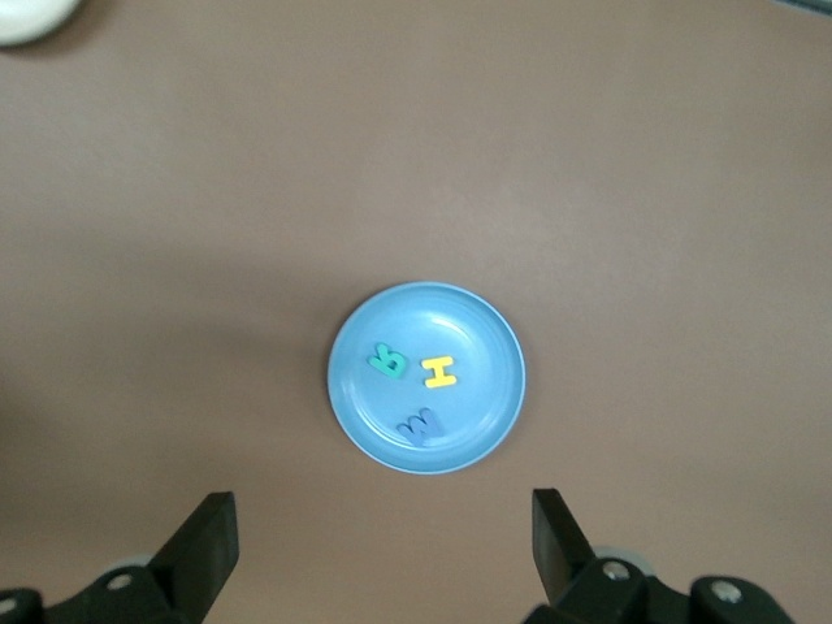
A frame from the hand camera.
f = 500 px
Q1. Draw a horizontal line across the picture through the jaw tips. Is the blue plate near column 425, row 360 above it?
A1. Yes.

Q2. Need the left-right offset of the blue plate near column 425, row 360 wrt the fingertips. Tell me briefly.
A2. 0.021m to the right or so.

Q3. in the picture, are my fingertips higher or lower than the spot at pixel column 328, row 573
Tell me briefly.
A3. In the picture, the fingertips appear higher than the spot at pixel column 328, row 573.

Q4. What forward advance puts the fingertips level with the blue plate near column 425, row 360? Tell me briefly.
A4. Roughly 0.353m ahead of the tips.

